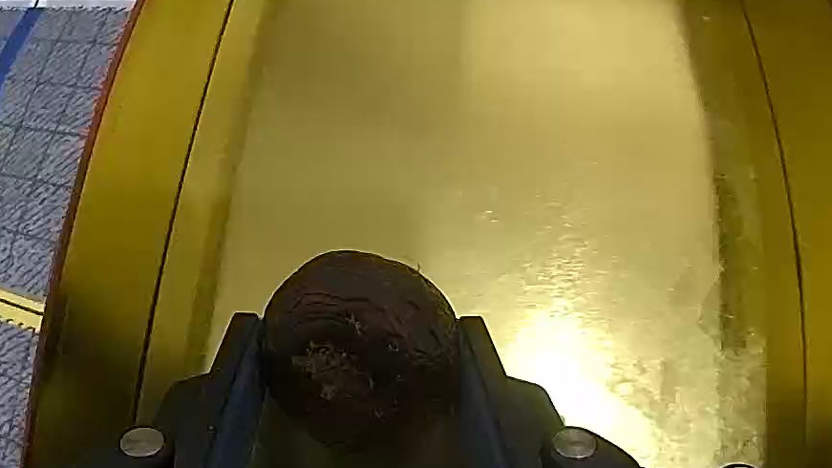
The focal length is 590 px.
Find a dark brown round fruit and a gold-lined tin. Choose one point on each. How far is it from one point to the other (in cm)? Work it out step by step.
Dark brown round fruit: at (363, 344), depth ≈ 10.2 cm
Gold-lined tin: at (831, 143), depth ≈ 12.0 cm
Gap across the image ≈ 13.3 cm
Depth gap = 12.0 - 10.2 = 1.8 cm
Distance = sqrt(gap across the image^2 + depth gap^2) = sqrt(13.3^2 + 1.8^2) = 13.4 cm
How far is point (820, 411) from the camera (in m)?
0.11
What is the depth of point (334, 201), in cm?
15.2
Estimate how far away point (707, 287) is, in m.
0.14
